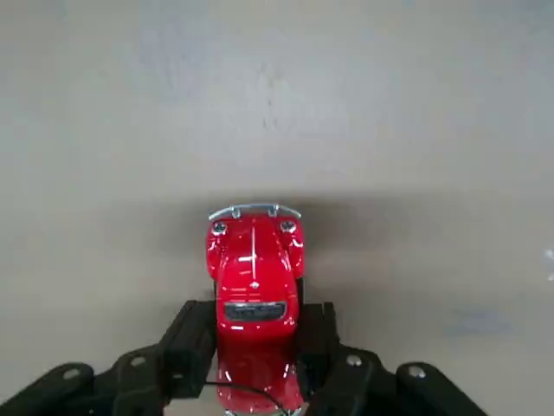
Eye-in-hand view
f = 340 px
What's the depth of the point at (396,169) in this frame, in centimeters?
Somewhere near 17.7 cm.
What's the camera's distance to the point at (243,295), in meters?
I'd say 0.121 m.
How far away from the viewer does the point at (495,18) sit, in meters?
I'd estimate 0.167 m.
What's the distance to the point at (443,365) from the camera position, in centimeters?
Looks like 19.0 cm.
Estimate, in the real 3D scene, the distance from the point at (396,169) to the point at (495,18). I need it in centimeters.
Somewhere around 8.8 cm.
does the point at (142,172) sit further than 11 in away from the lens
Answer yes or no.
no
